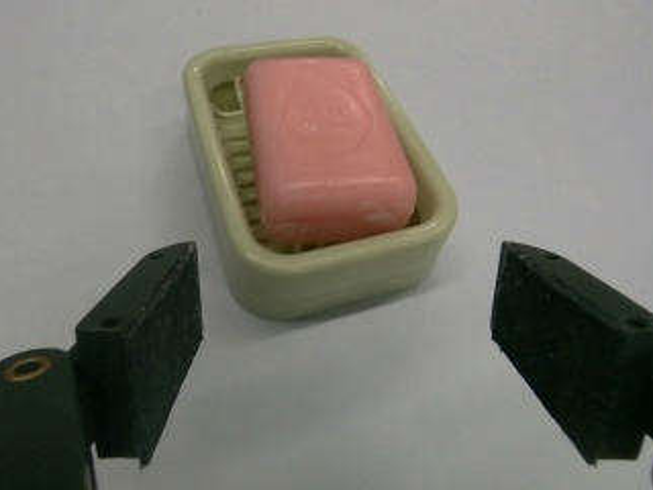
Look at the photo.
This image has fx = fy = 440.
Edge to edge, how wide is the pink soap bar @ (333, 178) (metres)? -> Approximately 0.051 metres.
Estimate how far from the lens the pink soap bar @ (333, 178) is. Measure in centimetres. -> Approximately 14.4 centimetres.
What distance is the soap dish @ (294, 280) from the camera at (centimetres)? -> Approximately 14.4 centimetres.
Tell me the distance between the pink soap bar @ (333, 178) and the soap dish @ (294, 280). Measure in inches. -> Approximately 1.4 inches.
